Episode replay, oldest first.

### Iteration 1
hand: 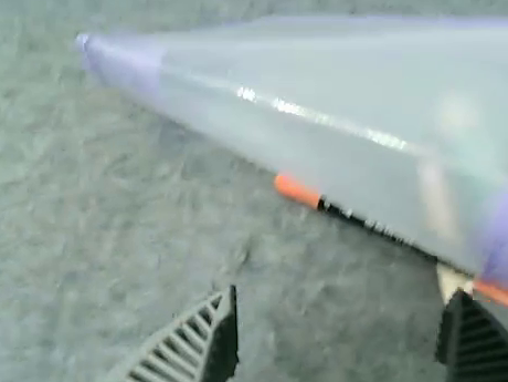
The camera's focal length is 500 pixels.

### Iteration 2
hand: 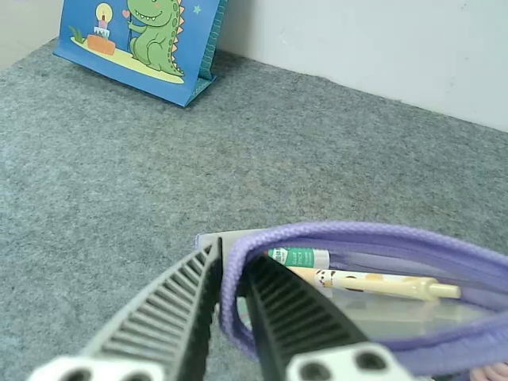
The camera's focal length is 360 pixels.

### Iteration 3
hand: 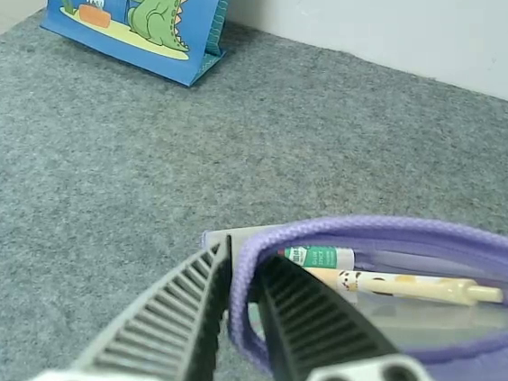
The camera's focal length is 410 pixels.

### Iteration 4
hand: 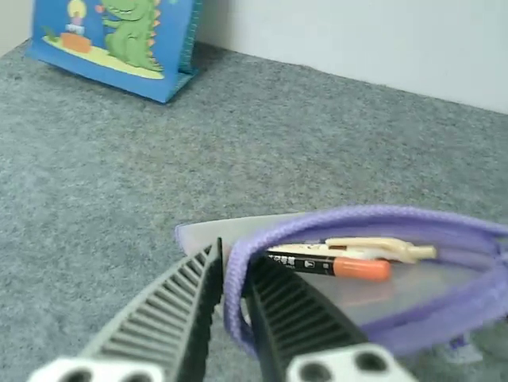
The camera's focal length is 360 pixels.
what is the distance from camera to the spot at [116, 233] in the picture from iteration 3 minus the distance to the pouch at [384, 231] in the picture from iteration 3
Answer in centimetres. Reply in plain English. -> Roughly 19.7cm farther from the camera.
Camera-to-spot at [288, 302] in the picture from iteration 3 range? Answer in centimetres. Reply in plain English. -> 10.9cm from the camera.
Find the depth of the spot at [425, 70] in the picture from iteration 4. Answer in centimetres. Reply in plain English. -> The depth is 45.3cm.
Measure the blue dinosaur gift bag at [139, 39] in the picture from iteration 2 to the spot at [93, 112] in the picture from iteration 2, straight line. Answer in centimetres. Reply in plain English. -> ~10.3cm
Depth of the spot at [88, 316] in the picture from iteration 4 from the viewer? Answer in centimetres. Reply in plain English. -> The depth is 26.9cm.
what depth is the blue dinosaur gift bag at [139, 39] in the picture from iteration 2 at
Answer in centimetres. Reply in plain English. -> Approximately 43.0cm.
